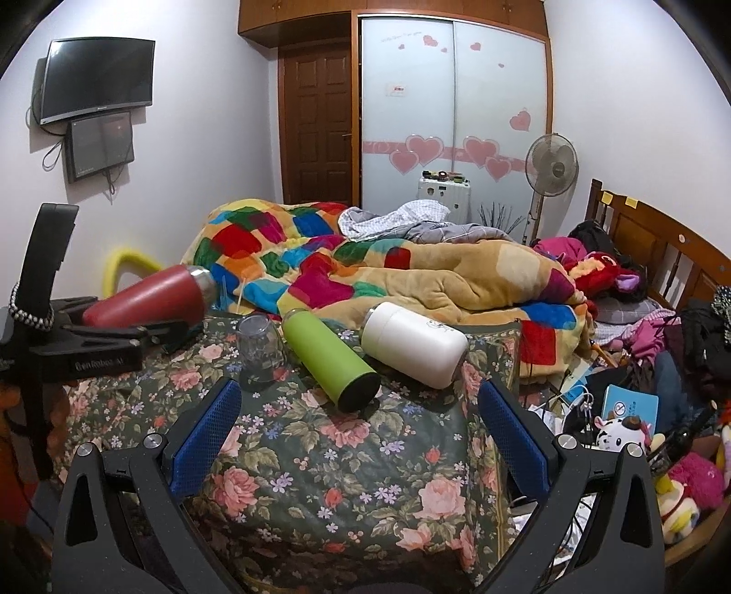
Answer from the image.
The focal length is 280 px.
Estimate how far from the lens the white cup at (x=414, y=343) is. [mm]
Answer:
349
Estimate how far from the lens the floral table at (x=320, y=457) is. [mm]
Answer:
295
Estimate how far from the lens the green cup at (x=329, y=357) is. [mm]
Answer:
352
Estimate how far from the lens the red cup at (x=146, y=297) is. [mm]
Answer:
175
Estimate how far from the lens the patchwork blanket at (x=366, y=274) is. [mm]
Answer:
809
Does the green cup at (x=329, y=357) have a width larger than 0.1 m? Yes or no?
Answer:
No.
